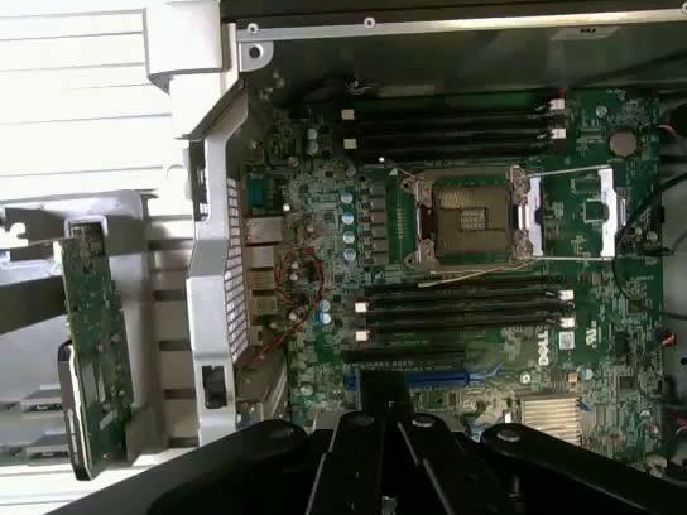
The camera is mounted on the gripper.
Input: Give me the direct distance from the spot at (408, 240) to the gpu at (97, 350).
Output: 8.9 in
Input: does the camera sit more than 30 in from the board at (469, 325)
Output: no
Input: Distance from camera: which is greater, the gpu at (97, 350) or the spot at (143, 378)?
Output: the spot at (143, 378)
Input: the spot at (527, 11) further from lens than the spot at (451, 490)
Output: yes
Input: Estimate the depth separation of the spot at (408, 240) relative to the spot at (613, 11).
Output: 6.0 in
